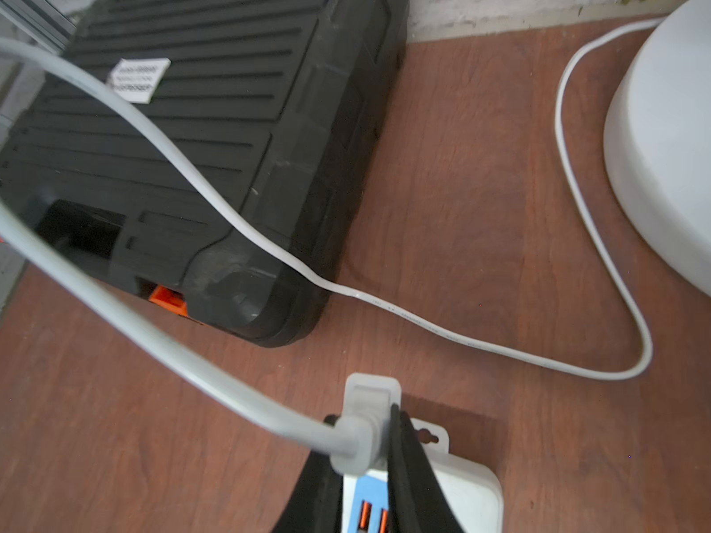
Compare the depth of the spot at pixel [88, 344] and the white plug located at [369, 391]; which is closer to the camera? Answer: the white plug located at [369, 391]
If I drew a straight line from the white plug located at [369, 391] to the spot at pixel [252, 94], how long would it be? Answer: 18.2 centimeters
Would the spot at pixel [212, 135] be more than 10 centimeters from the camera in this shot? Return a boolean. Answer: true
